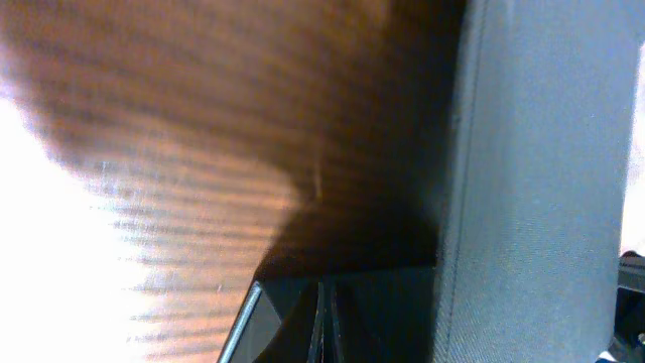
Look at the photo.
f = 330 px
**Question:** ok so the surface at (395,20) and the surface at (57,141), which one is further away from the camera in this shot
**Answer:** the surface at (395,20)

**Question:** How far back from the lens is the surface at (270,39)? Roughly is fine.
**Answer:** 8 centimeters

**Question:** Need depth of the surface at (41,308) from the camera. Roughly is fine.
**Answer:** 9 centimeters

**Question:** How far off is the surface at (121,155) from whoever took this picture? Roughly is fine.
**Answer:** 8 centimeters

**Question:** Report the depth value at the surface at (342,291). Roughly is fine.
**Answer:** 8 centimeters

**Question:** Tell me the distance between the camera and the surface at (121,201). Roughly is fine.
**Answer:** 8 centimeters

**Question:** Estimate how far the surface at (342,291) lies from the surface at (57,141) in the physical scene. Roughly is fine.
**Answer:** 7 centimeters

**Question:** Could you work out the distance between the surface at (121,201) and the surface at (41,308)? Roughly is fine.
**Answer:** 4 centimeters

